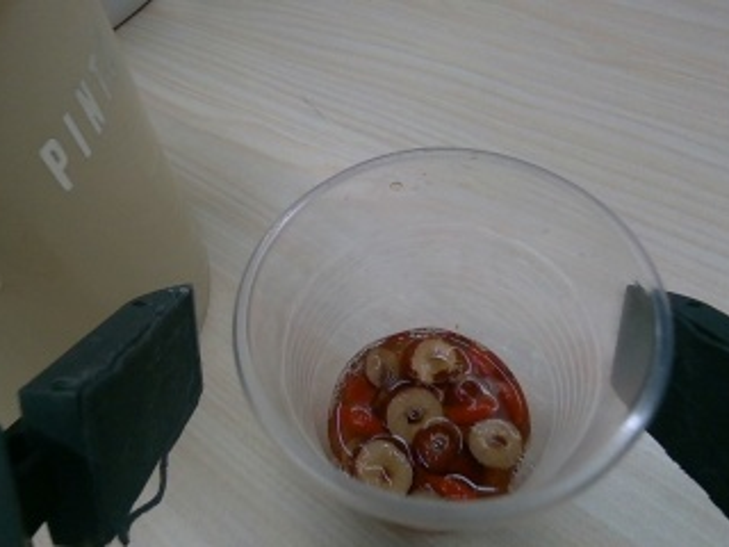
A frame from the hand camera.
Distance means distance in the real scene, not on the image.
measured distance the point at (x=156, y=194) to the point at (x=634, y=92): 24.1 centimeters
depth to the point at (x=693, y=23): 29.0 centimeters
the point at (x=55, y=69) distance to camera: 10.0 centimeters
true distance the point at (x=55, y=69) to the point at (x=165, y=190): 5.5 centimeters
